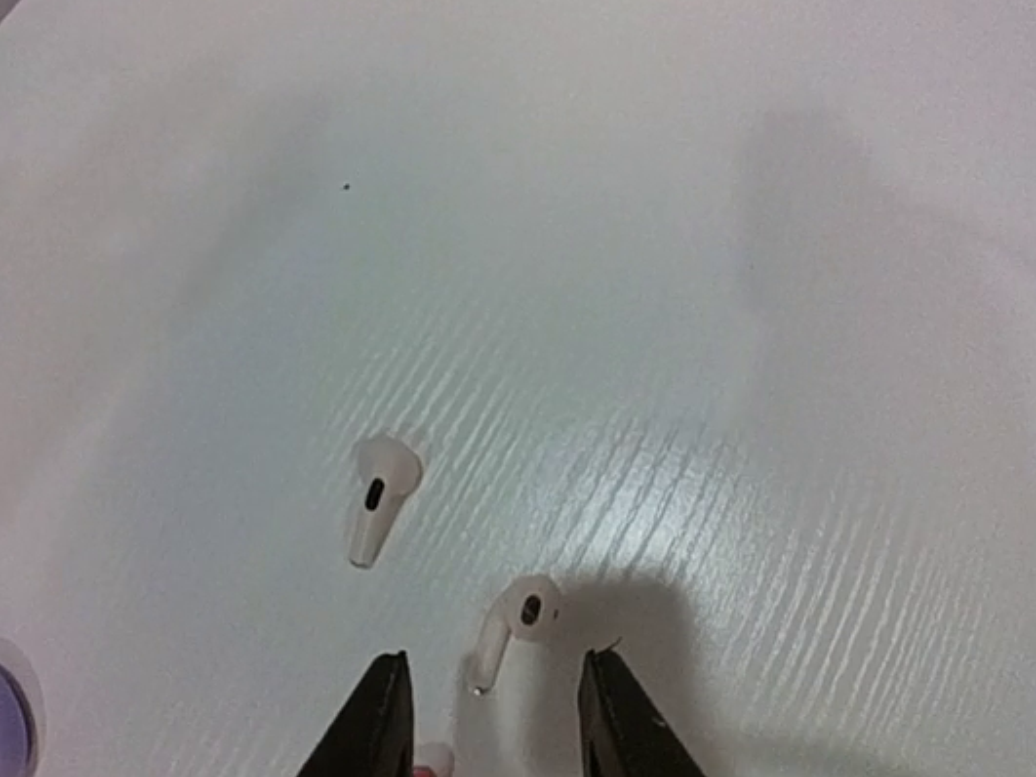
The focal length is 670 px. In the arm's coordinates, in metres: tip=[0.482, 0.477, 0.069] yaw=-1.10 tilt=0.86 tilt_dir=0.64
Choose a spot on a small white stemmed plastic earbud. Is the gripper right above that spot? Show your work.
Small white stemmed plastic earbud: pixel (525, 613)
Going straight down, the gripper lands at: (541, 657)
Gap right in the image ~ -0.004 m
Gap up in the image ~ 0.011 m
Image right, in the arm's axes = (cos(yaw), sin(yaw)) = (cos(-1.10), sin(-1.10)) = (0.454, -0.891)
Image up, in the arm's axes = (-sin(yaw), cos(yaw)) = (0.891, 0.454)
Move = gap right * image right + gap up * image up = -0.004 * (0.454, -0.891) + 0.011 * (0.891, 0.454) = (0.008, 0.009) m
Goal = tip + move = (0.482, 0.477) + (0.008, 0.009) = (0.490, 0.486) m
Distance to move = sqrt(0.008**2 + 0.009**2) = 0.012 m
Lined up (within 0.02 m)? 0.012 < 0.02, so yes
